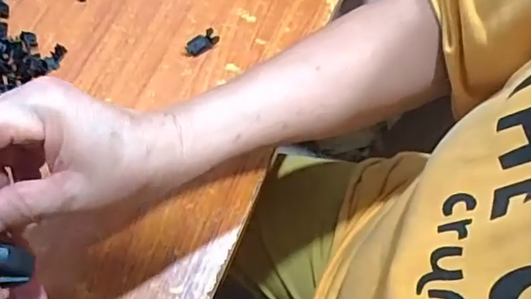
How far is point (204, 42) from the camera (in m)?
0.441
